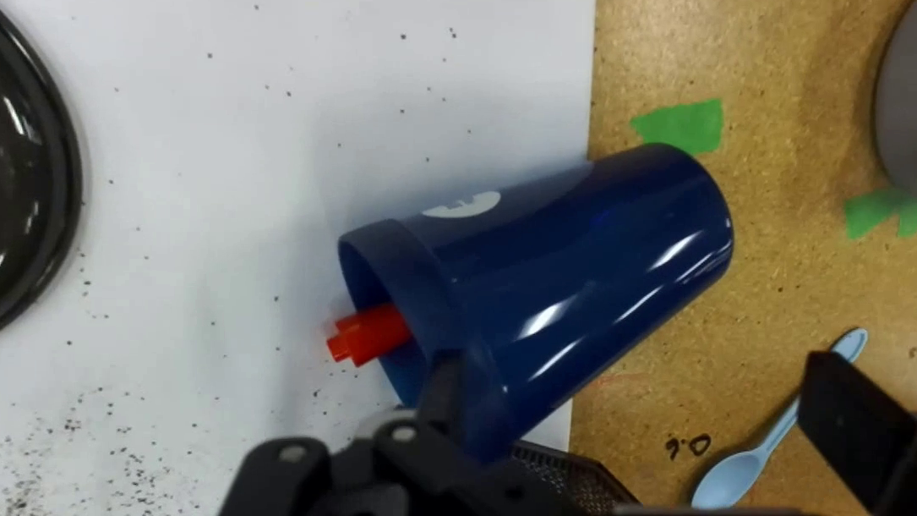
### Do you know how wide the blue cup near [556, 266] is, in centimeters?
It measures about 6.8 centimeters.

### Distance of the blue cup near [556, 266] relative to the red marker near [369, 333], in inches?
Somewhere around 2.6 inches.

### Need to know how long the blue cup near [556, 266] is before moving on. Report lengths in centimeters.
It's about 12.6 centimeters long.

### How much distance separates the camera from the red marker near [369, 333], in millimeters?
Maybe 199 millimeters.

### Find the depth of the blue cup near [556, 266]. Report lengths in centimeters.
The camera is 17.8 centimeters from the blue cup near [556, 266].

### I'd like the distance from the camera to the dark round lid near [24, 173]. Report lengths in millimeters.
The dark round lid near [24, 173] sits about 166 millimeters away.

